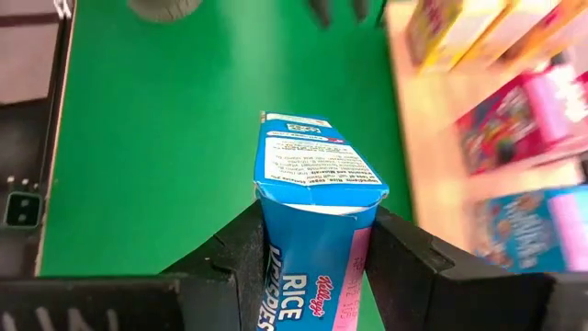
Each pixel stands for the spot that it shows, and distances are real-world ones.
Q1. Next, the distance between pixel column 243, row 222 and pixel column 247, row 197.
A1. 12.5 in

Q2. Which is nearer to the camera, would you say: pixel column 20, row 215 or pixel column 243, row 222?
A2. pixel column 243, row 222

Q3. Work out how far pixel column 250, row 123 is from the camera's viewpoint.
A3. 16.6 in

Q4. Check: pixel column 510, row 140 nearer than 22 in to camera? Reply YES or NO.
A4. YES

